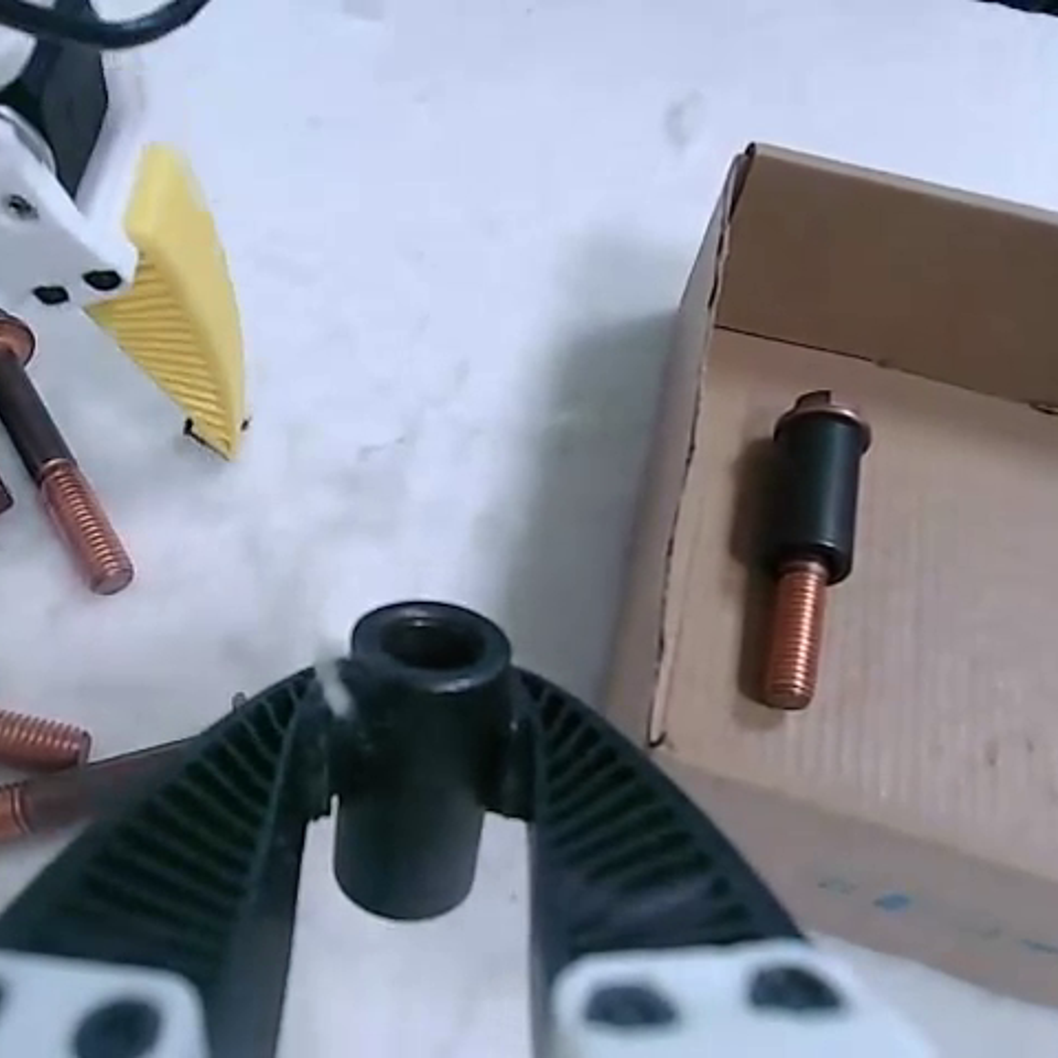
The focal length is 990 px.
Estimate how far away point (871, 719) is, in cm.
19.8
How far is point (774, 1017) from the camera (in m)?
0.073
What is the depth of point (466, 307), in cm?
25.3
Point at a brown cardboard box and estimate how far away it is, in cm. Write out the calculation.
Pixel: (937, 816)
Endpoints: (855, 940), (991, 200)
Size in the image = sqrt((991 - 855)^2 + (940 - 200)^2) = 752 px
Actual size ≈ 15.1 cm
Depth = focal length * actual size / size in the image = 990 * 15.1 / 752 = 19.9 cm
